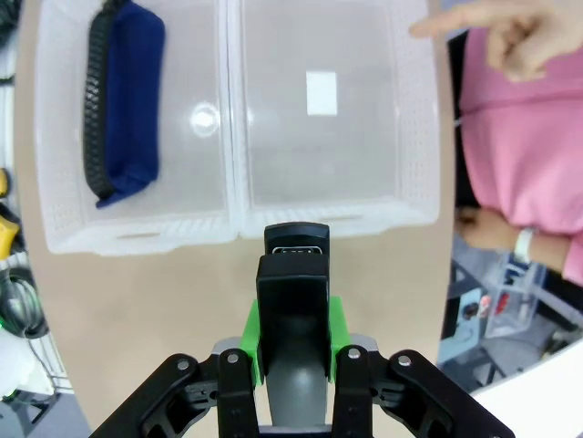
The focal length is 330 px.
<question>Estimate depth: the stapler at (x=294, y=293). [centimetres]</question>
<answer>Roughly 11.9 cm</answer>
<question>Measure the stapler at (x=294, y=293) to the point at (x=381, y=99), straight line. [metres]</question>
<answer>Roughly 0.328 m</answer>
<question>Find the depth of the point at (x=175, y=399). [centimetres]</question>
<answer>Roughly 8.9 cm</answer>
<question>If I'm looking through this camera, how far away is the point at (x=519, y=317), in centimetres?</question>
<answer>Roughly 155.1 cm</answer>
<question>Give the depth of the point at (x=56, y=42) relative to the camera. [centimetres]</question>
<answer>Roughly 26.6 cm</answer>
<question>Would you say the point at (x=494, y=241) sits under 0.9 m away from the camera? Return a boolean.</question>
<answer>True</answer>
